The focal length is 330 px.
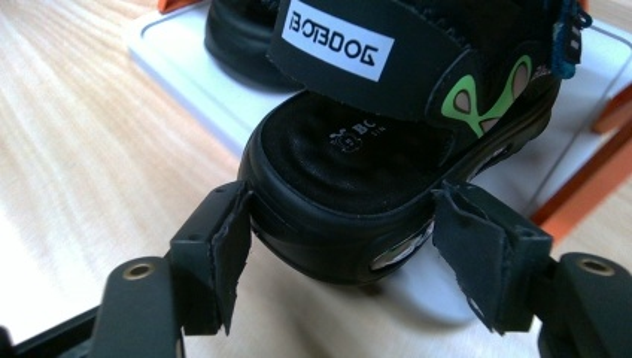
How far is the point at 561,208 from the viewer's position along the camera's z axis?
0.106 metres

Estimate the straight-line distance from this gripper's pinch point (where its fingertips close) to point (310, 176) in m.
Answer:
0.028

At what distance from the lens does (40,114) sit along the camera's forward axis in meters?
0.165

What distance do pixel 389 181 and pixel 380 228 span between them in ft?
0.047

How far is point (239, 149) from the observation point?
0.497 ft

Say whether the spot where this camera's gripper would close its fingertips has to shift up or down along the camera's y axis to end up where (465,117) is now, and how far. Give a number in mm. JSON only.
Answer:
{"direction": "up", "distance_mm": 23}

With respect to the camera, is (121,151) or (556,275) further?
(121,151)

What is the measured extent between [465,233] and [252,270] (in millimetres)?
80

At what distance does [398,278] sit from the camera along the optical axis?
12.7cm

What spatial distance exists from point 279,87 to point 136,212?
91 mm

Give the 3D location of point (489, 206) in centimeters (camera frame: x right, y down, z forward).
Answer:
(4.1, 0.7, 7.6)

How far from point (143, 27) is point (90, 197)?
4.53 inches

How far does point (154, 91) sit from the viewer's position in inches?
7.08

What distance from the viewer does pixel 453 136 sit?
8.8 cm

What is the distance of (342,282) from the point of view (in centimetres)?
9.1

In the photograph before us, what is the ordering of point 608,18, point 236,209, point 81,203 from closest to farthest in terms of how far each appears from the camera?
1. point 236,209
2. point 81,203
3. point 608,18

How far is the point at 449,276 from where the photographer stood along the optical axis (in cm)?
12.5

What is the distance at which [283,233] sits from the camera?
87 mm

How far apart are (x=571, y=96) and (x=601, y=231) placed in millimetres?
83

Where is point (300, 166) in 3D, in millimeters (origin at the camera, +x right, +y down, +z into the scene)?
(-4, -3, 89)

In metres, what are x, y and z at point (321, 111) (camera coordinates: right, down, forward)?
(0.002, -0.021, 0.102)

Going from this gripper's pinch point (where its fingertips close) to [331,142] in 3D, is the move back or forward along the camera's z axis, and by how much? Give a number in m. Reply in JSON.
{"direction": "back", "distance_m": 0.018}

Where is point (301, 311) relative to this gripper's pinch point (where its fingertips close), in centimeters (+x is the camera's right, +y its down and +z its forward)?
(-1.4, 4.2, 0.6)

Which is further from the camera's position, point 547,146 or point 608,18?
point 608,18

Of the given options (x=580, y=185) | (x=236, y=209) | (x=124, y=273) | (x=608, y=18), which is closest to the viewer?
(x=124, y=273)

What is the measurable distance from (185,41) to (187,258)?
0.170m

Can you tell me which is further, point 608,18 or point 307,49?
point 608,18
